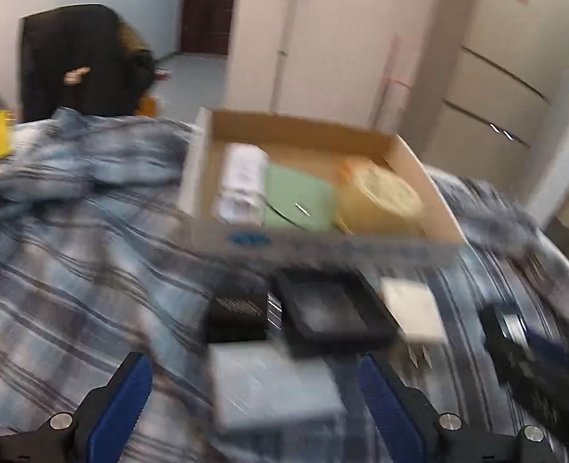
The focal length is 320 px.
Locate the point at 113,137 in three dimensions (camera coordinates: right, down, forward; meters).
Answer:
(-0.178, -0.105, 0.296)

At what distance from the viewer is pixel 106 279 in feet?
0.650

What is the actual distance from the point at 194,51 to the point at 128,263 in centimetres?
438.4

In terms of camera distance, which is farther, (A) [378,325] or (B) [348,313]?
(B) [348,313]

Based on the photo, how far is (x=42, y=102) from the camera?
3.320 ft

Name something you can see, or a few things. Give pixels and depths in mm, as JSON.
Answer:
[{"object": "grey box", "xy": [272, 387], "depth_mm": 149}]

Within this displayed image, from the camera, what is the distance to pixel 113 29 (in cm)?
99.7

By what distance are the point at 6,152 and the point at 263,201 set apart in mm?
297

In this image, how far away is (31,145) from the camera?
0.279 meters

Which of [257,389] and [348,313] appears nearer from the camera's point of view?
[257,389]

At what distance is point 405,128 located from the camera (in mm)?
1492

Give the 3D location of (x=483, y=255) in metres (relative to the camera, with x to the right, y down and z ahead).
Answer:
(0.231, 0.021, 0.317)

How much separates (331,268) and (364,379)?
156 millimetres

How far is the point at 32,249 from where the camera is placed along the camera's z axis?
0.188 meters

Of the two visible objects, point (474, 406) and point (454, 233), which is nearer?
point (474, 406)

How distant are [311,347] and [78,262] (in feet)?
0.587

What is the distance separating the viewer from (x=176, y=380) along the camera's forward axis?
0.478 feet

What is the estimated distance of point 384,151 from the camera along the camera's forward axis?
0.388 metres
